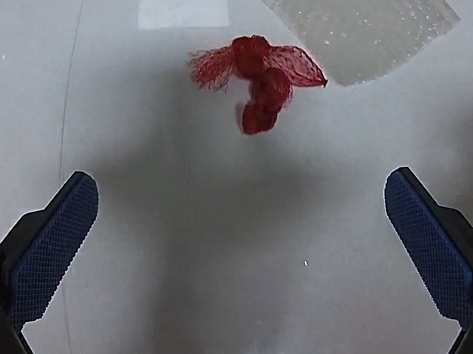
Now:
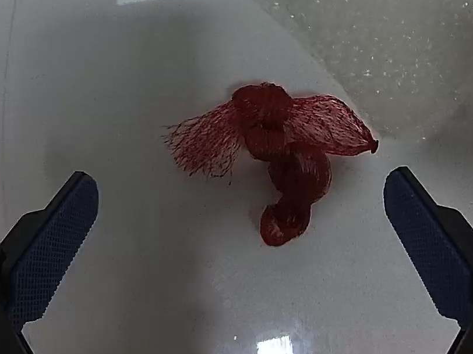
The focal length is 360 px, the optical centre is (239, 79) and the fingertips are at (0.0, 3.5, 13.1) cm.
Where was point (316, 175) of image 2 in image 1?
[281, 92]
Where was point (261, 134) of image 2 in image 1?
[248, 62]
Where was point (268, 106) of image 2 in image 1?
[254, 48]
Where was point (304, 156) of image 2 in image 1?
[275, 80]
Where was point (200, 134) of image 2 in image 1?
[209, 62]
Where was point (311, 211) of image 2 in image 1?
[279, 121]
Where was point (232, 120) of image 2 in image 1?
[230, 55]
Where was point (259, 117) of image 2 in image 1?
[247, 54]
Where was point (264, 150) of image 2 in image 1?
[249, 70]
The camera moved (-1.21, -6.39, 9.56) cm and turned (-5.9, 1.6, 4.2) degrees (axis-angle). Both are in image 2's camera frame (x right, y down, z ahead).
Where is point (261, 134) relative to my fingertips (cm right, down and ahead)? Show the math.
Match in image 1: (248, 62)
Lens distortion: small
Corrected for the turn = (248, 62) rotated by (5.9, -1.6, -4.2) degrees = (235, 24)
Parallax in y = 24 - 134 = -110 px
Pixels from centre = 24 - 79 = -55 px
Depth = (focal length × move down - pixels from centre × move ahead) / parallax = (360 × (-6.39) - (-55) × 9.56) / (-110) = (-2300.4 - (-525.8)) / (-110) = -1774.6 / (-110) = 16.1 cm
Right of the camera = (x - centre x) × depth / focal length = (261 - 239) × 16.1 / 360 = 1.0 cm
Down from the camera = (y - centre y) × depth / focal length = (134 - 79) × 16.1 / 360 = 2.5 cm
Offset = (right, down, depth) - fingertips = (1.0, 2.5, 16.1) - (0.0, 3.5, 13.1) = (1.0, -1.0, 3.0) cm
Between the fingers? no
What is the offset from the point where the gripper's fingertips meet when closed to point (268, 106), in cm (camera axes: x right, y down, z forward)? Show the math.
Match in image 1: (254, 48)
Lens distortion: small
Corrected for the turn = (254, 48) rotated by (5.9, -1.6, -4.2) degrees = (240, 10)
Parallax in y = 10 - 106 = -96 px
Pixels from centre = 10 - 79 = -69 px
Depth = (focal length × move down - pixels from centre × move ahead) / parallax = (360 × (-6.39) - (-69) × 9.56) / (-96) = (-2300.4 - (-659.64)) / (-96) = -1640.76 / (-96) = 17.1 cm
Right of the camera = (x - centre x) × depth / focal length = (268 - 239) × 17.1 / 360 = 1.4 cm
Down from the camera = (y - centre y) × depth / focal length = (106 - 79) × 17.1 / 360 = 1.3 cm
Offset = (right, down, depth) - fingertips = (1.4, 1.3, 17.1) - (0.0, 3.5, 13.1) = (1.4, -2.2, 4.0) cm
Between the fingers? no
